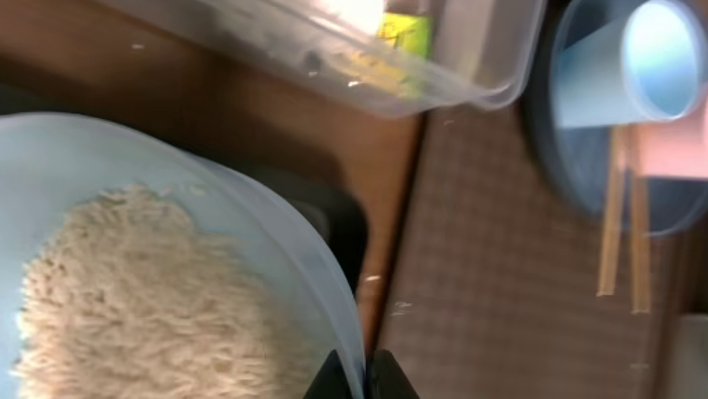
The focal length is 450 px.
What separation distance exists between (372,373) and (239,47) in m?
0.222

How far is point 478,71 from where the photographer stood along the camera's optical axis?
0.815ft

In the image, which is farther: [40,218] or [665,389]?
[665,389]

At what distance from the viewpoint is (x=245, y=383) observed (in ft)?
0.420

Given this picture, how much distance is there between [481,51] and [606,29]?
0.108 meters

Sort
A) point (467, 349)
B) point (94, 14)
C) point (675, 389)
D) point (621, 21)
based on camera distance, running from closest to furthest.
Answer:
point (94, 14) → point (621, 21) → point (467, 349) → point (675, 389)

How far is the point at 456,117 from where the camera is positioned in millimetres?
326

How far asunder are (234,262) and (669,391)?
0.471 m

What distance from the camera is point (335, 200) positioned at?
0.900ft

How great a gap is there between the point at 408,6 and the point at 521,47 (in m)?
0.109

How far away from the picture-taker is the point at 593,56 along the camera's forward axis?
0.971 feet

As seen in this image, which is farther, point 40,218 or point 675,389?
point 675,389

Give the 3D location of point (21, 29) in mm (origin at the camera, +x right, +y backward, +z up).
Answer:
(-165, -224, 84)

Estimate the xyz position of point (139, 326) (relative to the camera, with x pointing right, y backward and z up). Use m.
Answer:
(-0.063, -0.131, -0.037)

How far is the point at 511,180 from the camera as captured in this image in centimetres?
34.4

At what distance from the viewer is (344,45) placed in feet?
0.673

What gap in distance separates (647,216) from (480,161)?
0.149 m

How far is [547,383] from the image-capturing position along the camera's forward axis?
13.85 inches

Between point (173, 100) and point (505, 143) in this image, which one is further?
point (505, 143)

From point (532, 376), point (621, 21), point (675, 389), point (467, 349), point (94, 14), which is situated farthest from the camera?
point (675, 389)

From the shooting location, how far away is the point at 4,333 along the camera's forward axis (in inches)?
4.89

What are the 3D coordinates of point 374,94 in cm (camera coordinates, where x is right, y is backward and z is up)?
(1.3, -27.4, 6.3)

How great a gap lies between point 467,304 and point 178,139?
0.223 meters
